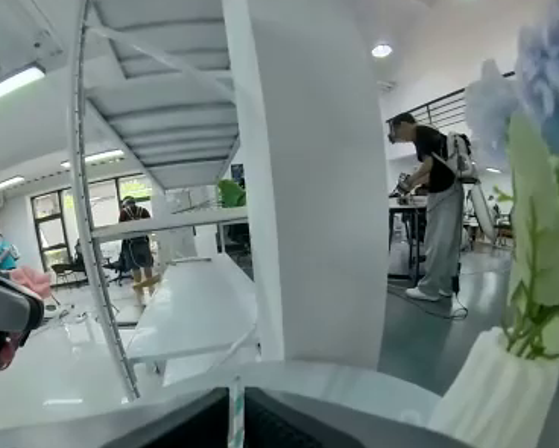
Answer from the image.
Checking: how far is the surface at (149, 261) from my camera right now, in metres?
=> That's 3.192 m.
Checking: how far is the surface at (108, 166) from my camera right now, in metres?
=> That's 3.924 m.
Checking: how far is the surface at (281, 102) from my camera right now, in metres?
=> That's 0.398 m.
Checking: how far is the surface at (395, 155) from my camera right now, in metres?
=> That's 5.698 m.
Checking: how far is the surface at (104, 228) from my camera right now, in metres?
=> That's 0.499 m.
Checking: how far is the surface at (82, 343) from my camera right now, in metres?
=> That's 1.747 m.
